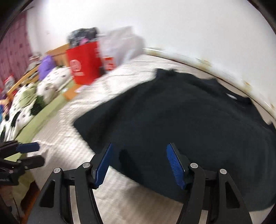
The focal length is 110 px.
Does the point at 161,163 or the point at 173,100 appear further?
the point at 173,100

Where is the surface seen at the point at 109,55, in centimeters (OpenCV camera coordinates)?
(-16.6, -34.1, 51.0)

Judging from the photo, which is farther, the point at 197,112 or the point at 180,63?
the point at 180,63

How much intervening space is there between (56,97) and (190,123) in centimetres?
85.3

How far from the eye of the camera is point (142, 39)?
0.490m

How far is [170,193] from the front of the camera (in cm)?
11.4

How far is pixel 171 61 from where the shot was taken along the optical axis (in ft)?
1.510

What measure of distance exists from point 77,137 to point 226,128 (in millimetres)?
305

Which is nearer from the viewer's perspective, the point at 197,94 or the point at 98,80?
the point at 197,94

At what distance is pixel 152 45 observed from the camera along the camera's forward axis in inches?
19.48

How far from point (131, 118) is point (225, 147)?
7.29 inches

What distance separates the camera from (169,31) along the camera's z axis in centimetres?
38.5

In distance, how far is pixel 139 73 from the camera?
1.166 feet

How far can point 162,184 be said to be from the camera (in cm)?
12.5

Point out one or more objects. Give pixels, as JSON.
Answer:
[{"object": "green-covered bed", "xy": [40, 117]}]

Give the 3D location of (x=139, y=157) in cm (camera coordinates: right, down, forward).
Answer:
(0.1, 6.1, 14.8)

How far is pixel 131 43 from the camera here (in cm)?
49.4
